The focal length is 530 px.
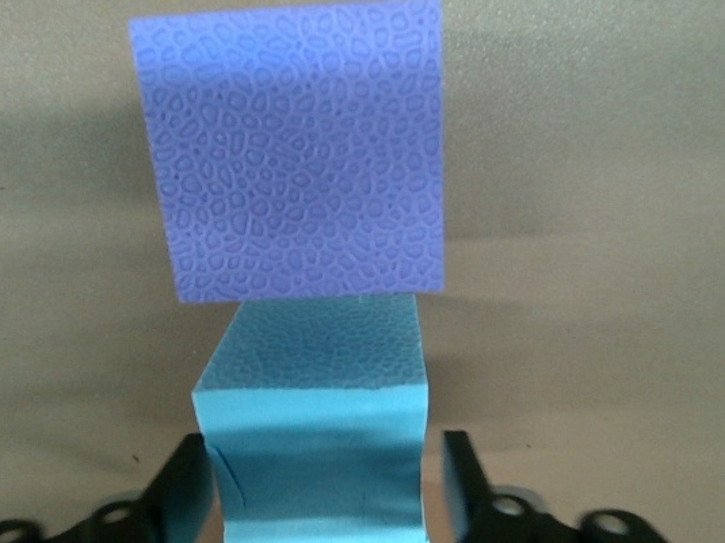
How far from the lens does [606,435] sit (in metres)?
0.202

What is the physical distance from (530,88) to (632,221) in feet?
0.185

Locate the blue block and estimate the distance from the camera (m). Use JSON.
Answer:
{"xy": [311, 481], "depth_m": 0.131}

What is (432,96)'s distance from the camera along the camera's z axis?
3.87 inches

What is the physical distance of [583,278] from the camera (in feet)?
0.589

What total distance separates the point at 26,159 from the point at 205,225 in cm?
9.7

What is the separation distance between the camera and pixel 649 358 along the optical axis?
7.48 inches

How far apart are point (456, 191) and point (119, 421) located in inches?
6.08

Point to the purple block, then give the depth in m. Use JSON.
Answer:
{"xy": [292, 150], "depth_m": 0.106}

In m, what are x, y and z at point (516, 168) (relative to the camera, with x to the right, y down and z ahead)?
(0.049, -0.033, 0.167)

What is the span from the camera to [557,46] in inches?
6.05

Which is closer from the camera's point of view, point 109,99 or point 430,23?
point 430,23

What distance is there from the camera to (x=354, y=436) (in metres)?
0.125

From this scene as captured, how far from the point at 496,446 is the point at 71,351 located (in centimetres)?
16.5

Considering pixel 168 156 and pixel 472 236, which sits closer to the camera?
pixel 168 156

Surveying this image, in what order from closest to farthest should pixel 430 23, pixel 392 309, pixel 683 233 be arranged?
1. pixel 430 23
2. pixel 392 309
3. pixel 683 233

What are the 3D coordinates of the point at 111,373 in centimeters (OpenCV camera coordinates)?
(-9.4, 3.8, 19.6)

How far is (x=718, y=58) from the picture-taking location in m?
0.154

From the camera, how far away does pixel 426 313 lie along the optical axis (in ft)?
0.608
